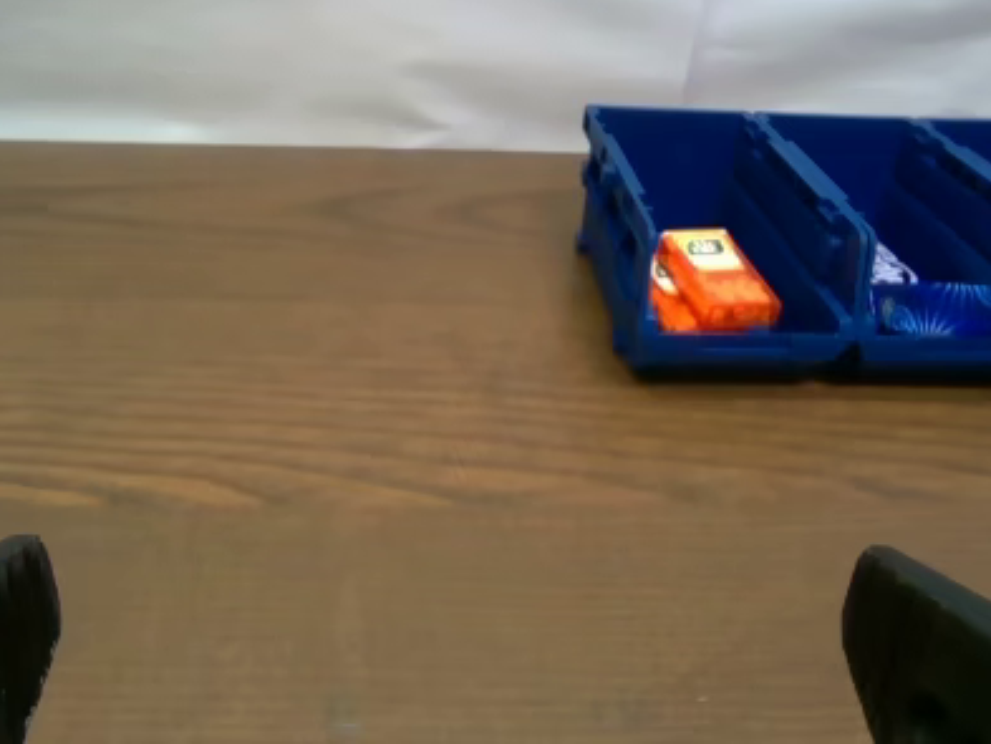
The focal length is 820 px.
The orange candy is located 319 mm from the end effector's fingertips.
Measured against the claw, the tray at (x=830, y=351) lies right.
In the pointing direction, the distance still to close between the jaws and the tray is 258 mm.
